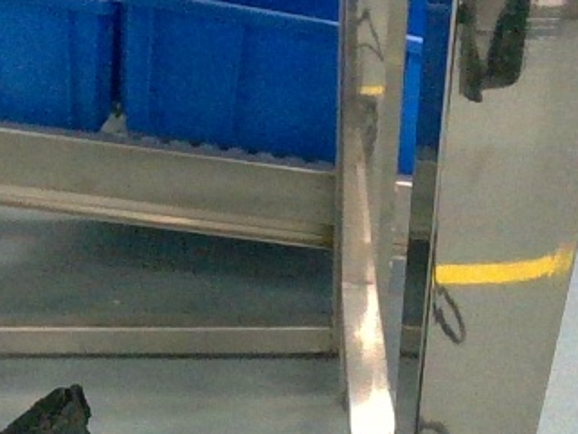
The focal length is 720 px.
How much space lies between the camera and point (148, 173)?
84.5cm

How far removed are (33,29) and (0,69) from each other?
6.6cm

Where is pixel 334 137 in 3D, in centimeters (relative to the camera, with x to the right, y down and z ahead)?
(5.5, -9.7, 88.4)

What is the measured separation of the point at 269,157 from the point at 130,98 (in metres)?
0.177

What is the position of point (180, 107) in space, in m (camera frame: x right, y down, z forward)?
(-0.129, -0.131, 0.866)

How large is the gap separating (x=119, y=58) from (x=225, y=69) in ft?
0.432

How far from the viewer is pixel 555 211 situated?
0.182 m

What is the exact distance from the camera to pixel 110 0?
791 mm

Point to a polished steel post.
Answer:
(510, 251)

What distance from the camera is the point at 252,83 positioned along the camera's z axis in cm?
84.9

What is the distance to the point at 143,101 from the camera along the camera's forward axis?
863mm

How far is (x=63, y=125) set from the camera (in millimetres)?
875

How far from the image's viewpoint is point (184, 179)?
847 mm

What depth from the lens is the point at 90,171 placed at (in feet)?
2.773
